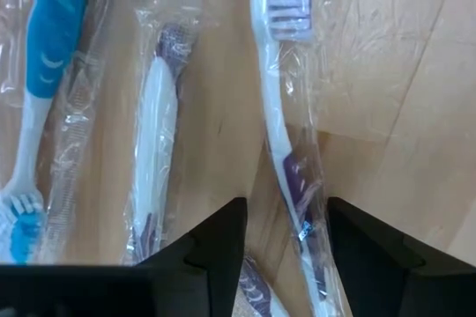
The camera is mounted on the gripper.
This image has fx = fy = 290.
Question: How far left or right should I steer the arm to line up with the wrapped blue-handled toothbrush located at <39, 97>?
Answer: 8 cm left.

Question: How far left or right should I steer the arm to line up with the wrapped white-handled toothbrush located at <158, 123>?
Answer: 4 cm left.

